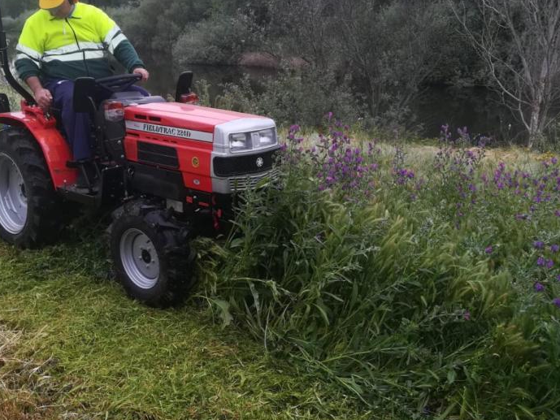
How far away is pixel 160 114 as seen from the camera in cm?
349

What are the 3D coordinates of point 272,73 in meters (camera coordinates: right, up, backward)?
(-0.28, 5.22, -23.27)

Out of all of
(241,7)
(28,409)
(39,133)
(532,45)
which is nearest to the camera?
(28,409)

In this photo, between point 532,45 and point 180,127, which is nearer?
point 180,127

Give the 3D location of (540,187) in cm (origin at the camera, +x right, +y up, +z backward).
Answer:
(190, 17, -450)

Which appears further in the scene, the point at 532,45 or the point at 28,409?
the point at 532,45

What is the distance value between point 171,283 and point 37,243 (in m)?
1.40

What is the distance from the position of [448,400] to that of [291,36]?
14088 millimetres

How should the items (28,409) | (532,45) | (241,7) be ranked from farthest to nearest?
(241,7), (532,45), (28,409)

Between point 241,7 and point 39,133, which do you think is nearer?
point 39,133

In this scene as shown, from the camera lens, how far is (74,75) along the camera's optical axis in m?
4.13

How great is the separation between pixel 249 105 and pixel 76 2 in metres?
6.29

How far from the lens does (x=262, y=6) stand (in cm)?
1999

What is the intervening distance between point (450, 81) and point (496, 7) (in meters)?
8.76

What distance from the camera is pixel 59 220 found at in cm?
415

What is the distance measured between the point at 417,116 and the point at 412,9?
10.2 ft

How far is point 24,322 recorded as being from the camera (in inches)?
130

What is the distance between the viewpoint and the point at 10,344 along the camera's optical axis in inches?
121

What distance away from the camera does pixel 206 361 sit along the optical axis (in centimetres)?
305

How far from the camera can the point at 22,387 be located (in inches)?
110

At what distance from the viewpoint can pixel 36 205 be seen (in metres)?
3.97

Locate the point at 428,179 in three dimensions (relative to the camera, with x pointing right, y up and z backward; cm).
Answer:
(115, 23, -474)

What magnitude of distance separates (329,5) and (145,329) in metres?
14.4
